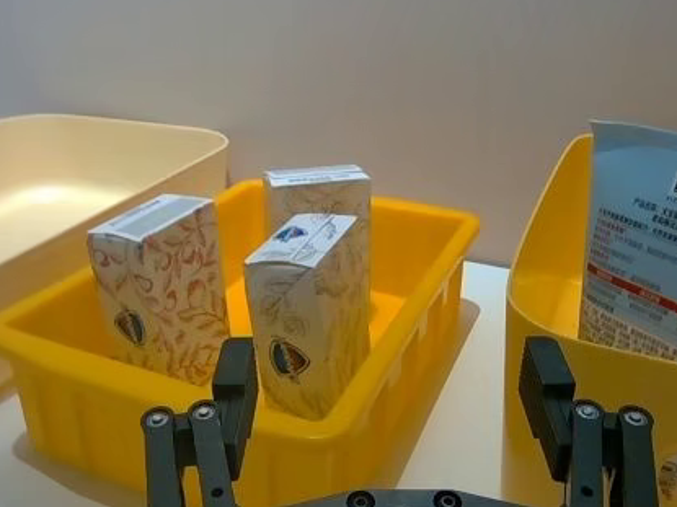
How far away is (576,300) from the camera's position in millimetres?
459

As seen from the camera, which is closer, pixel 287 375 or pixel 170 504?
pixel 170 504

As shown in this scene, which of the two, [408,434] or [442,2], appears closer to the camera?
[408,434]

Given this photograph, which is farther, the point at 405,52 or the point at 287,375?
the point at 405,52

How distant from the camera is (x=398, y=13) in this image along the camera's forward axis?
0.474 metres

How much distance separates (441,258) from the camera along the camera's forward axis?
0.359 meters

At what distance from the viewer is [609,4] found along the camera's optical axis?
0.415 meters

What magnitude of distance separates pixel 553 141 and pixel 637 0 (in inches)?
4.23

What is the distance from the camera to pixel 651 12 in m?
0.407

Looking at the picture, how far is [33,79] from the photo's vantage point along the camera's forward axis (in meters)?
0.649

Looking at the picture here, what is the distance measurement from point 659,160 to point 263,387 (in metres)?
0.199

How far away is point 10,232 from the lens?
56.6cm

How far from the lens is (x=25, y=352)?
10.74 inches

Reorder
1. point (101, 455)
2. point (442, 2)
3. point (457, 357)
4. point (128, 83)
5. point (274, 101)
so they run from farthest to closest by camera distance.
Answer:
point (128, 83) → point (274, 101) → point (442, 2) → point (457, 357) → point (101, 455)

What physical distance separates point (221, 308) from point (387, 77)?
0.239 metres

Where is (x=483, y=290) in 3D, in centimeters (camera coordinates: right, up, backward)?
(10.7, -2.8, -47.4)

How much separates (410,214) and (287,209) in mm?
94

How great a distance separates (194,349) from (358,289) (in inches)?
3.76

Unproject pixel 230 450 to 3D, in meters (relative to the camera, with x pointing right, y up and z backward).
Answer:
(-0.024, -0.044, -0.146)

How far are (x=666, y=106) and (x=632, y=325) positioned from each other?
0.274 meters

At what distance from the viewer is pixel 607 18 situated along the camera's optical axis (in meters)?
0.419

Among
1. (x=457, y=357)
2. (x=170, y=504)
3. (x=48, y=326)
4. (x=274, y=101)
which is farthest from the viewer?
(x=274, y=101)

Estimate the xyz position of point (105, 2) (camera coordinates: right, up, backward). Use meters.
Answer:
(-0.212, 0.229, -0.576)
